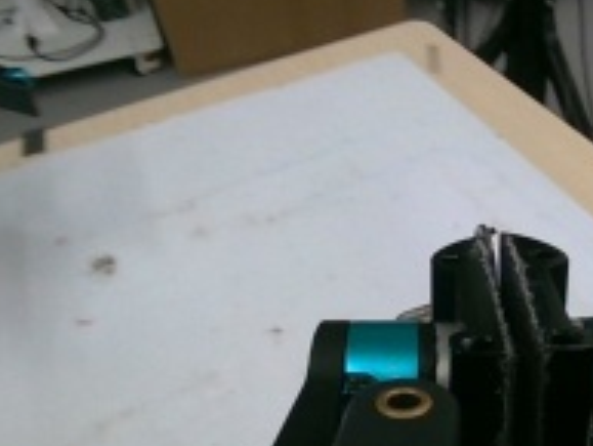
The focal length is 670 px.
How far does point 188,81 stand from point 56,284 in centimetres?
174.3

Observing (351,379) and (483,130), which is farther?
(483,130)

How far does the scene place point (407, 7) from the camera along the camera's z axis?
2.377 metres

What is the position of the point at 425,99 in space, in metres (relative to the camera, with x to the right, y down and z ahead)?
(0.126, -0.118, 0.641)

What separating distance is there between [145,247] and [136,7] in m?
2.033

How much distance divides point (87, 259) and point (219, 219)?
0.337 feet

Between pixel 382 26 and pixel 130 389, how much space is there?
2.078m

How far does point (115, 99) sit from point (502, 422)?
220.5 centimetres

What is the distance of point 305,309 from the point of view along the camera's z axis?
46.3 cm

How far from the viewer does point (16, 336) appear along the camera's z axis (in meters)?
0.497

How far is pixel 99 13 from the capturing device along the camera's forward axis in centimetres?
241.1

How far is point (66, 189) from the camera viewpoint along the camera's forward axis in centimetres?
62.5

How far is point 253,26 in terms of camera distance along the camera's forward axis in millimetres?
2179

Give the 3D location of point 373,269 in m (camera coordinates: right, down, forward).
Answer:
(0.057, 0.033, 0.480)

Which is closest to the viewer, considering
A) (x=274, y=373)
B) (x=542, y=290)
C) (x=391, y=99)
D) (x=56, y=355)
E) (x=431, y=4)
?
(x=542, y=290)

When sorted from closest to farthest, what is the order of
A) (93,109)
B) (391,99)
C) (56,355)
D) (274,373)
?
(274,373) → (56,355) → (391,99) → (93,109)

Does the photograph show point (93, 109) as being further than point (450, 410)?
Yes

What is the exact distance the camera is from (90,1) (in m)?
2.451

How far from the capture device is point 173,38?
83.85 inches

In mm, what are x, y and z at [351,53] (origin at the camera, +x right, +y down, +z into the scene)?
(66, -191, 774)

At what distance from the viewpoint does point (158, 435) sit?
0.409 meters

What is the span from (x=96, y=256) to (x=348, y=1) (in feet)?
6.170

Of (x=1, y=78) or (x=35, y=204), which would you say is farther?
(x=35, y=204)
